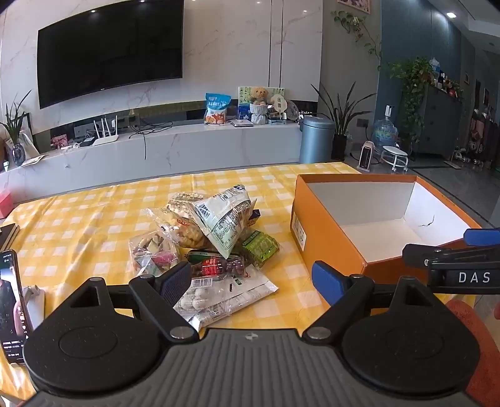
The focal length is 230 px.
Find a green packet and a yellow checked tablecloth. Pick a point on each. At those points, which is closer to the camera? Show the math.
Green packet: at (261, 247), depth ≈ 35.0 cm
Yellow checked tablecloth: at (78, 225), depth ≈ 42.6 cm
Compare the depths: 35.0 < 42.6
Closer to the camera: green packet
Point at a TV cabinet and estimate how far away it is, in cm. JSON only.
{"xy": [174, 146], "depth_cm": 155.5}
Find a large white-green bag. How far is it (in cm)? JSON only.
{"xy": [223, 216], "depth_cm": 32.0}
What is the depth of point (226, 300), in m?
0.288
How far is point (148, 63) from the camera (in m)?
1.310
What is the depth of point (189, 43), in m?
1.388
